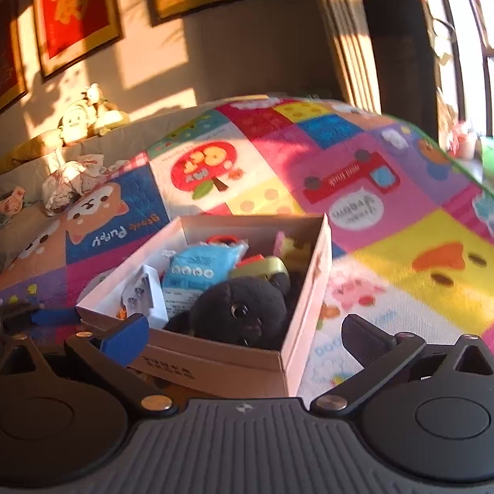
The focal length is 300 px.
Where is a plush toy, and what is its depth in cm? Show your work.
Location: (243, 311)
Endpoints: (224, 343), (234, 278)
Size in the image = √((234 - 224)² + (343 - 278)²) = 66 px
Actual size ≈ 4.5 cm
Distance from the camera = focal length × actual size / size in the image = 300 × 4.5 / 66 = 20.5 cm
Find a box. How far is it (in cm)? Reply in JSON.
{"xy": [212, 367], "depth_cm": 18.9}
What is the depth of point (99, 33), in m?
1.207
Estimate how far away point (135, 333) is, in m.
0.111
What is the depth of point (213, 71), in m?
1.255
